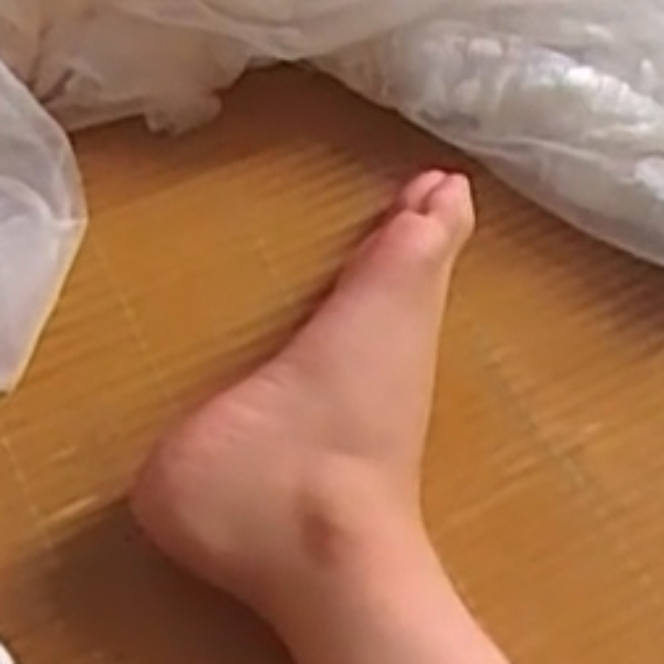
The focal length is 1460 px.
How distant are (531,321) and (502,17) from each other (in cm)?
13.0

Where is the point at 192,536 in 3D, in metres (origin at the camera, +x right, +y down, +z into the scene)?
(-0.046, 0.067, 0.492)

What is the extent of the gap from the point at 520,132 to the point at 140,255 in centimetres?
16.4

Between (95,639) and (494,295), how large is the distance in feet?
0.660

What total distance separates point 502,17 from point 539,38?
0.065ft

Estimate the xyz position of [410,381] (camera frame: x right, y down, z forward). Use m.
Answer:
(0.028, 0.017, 0.512)

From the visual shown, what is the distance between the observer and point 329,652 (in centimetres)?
47.7

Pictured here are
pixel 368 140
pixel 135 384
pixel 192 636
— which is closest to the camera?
pixel 192 636

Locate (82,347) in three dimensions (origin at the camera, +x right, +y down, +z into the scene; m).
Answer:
(-0.097, 0.006, 0.575)

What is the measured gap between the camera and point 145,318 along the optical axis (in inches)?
23.00

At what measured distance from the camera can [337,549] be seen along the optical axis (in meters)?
0.474

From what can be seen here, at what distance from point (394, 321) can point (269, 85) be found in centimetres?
16.1

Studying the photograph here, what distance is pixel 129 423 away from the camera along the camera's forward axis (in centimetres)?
55.8

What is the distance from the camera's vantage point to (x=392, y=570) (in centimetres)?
47.3

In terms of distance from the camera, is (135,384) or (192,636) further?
(135,384)

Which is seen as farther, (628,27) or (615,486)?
(628,27)

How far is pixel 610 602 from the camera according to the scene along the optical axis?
525 mm

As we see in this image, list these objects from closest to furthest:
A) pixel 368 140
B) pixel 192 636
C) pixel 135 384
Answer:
1. pixel 192 636
2. pixel 135 384
3. pixel 368 140

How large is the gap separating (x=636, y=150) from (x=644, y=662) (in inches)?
7.99

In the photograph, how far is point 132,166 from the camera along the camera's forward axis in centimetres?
62.3

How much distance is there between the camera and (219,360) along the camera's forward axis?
57.7 centimetres

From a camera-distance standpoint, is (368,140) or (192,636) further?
(368,140)

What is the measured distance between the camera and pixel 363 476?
494 mm
